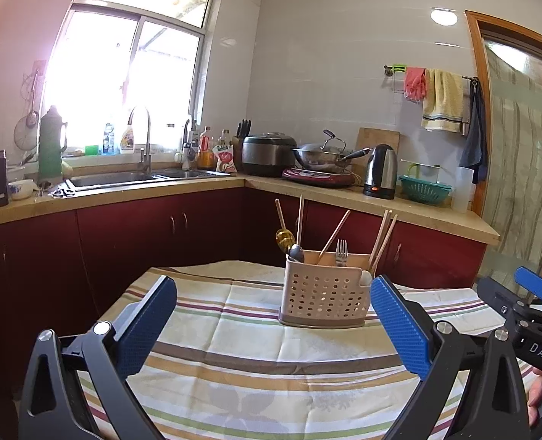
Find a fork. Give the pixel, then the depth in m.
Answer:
(341, 252), 0.450 m

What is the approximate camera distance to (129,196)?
2.184ft

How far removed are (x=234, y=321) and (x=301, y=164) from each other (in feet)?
3.015

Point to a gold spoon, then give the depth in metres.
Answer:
(284,238), 0.438 metres

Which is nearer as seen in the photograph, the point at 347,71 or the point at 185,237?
the point at 185,237

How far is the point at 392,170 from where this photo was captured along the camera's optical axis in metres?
0.885

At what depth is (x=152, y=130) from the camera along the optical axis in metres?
1.287

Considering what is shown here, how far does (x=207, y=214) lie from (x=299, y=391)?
817 mm

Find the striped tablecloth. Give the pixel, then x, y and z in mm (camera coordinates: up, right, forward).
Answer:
[258,378], at (-245, -19, 304)

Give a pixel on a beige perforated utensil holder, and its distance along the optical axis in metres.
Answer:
[323,296], 0.410 metres

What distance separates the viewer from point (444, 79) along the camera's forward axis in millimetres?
807

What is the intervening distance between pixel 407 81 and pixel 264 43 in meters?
1.239

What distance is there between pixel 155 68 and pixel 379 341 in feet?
5.777

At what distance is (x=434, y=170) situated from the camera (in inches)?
35.69

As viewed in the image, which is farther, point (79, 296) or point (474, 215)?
point (474, 215)

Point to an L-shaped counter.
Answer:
(350, 195)

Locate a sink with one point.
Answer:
[114, 179]

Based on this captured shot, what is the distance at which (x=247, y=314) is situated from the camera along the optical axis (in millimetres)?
458

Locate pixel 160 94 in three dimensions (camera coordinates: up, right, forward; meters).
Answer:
(0.822, -0.731, 1.265)

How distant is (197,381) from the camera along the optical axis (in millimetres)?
280

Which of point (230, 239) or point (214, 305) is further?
point (230, 239)

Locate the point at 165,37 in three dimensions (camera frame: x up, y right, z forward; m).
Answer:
(1.246, -0.734, 1.122)

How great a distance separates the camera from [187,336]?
371 millimetres
